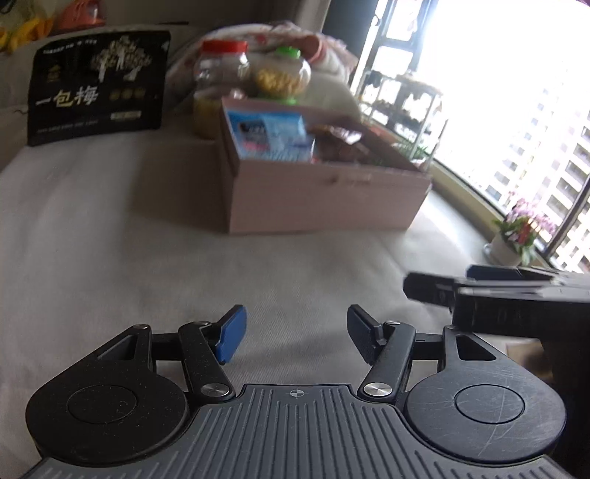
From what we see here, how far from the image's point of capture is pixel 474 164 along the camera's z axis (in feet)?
6.567

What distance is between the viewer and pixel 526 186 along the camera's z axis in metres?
1.635

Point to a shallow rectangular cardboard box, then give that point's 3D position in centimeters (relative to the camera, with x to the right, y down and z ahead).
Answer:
(325, 192), at (2.3, -4.2, 22.2)

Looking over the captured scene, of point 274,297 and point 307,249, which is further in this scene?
point 307,249

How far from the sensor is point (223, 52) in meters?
0.297

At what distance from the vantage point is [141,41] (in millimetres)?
280

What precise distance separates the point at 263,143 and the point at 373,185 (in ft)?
0.384

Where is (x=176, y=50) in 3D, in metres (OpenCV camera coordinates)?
(-0.415, -0.666, 0.716)

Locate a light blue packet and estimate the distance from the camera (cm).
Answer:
(269, 135), 27.3 cm

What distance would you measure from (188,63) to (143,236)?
407 millimetres

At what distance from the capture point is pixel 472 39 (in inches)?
62.49

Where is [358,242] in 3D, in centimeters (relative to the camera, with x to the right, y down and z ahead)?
(5.8, -0.1, 25.6)

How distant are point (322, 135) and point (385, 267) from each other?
0.581 ft

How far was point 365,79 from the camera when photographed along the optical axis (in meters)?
2.325

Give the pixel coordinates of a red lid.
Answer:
[225, 46]

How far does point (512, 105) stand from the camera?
1547 millimetres

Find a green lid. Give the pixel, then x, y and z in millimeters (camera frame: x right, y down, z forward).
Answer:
[288, 53], at (-12, -282, 339)

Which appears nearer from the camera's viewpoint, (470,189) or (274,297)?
(274,297)

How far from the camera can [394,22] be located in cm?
213.0

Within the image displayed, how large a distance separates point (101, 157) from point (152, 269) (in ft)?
0.694

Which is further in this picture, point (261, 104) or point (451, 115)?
point (451, 115)
